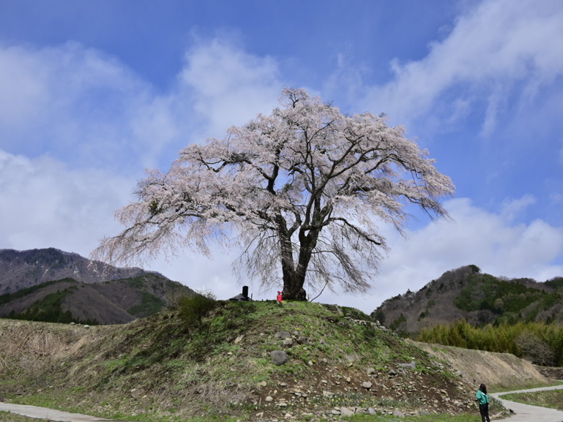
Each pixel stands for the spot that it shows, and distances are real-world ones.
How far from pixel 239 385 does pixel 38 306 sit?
254ft

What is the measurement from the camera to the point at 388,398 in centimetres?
1625

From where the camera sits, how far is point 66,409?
17.7 m

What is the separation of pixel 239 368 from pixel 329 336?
450 cm

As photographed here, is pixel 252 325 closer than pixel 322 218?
Yes

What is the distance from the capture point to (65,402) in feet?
62.4

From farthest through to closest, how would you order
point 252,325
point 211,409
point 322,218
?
point 322,218, point 252,325, point 211,409

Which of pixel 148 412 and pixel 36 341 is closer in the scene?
pixel 148 412

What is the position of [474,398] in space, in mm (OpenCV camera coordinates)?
(7859, 7662, 18227)

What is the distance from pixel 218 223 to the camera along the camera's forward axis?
1996cm

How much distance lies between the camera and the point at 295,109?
928 inches

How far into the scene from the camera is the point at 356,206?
22.2m

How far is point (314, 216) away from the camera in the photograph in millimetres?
24096

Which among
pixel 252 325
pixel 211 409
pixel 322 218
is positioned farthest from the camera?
pixel 322 218

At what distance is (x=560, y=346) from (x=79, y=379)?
4182 centimetres

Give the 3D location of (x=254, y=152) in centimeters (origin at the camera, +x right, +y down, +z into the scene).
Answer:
(-141, -311, 2387)

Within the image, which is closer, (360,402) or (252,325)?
(360,402)

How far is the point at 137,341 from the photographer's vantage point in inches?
910

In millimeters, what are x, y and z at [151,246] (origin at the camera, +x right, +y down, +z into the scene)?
(-5780, 1549, 20411)

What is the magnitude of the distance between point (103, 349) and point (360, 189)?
16.1 meters

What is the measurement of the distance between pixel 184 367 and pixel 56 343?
1385 cm

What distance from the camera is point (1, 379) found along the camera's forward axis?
24689 millimetres

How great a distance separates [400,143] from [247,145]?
817cm
